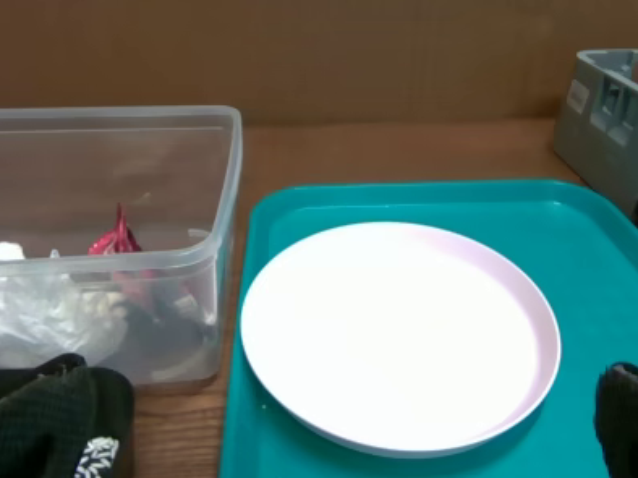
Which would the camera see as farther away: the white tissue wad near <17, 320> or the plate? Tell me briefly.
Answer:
I'd go with the plate.
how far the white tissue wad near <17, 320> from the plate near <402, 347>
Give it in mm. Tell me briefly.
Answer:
I get 202 millimeters.
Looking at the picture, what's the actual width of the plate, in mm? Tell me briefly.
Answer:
Something like 180 millimeters.
